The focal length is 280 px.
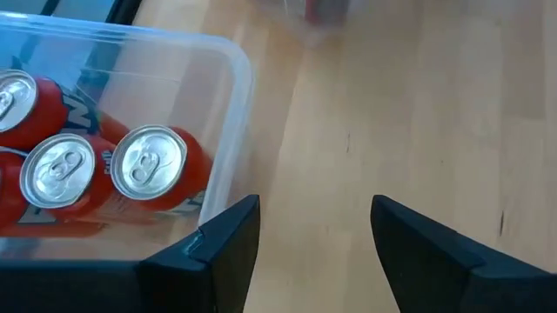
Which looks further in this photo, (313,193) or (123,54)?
(123,54)

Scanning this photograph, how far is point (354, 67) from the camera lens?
1.116 ft

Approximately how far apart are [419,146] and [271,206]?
0.175 meters

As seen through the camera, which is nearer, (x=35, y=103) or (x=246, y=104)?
(x=246, y=104)

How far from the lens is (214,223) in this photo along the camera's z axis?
0.260 ft

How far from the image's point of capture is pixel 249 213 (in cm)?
8.7

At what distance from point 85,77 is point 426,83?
1.373 feet

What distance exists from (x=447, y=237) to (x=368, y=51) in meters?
0.321

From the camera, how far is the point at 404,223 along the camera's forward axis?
79mm

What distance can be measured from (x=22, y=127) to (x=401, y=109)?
35.2 centimetres

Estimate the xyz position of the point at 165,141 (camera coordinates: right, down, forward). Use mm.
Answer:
(-80, -13, 196)

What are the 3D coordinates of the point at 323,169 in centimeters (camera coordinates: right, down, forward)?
(4.6, 1.1, 30.9)

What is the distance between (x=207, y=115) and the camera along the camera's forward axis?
0.335m

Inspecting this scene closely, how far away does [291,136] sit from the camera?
32.1cm

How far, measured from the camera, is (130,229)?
0.305 meters

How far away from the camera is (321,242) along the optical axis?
0.288 m

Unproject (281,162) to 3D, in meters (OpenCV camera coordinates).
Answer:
(0.001, 0.003, 0.314)

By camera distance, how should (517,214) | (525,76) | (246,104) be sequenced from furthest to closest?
(525,76) → (517,214) → (246,104)

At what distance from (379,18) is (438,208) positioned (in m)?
0.243

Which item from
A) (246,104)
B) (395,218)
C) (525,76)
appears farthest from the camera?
(525,76)

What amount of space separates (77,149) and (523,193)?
16.06 inches

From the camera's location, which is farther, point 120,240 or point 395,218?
point 120,240

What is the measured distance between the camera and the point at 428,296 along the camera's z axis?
68 millimetres
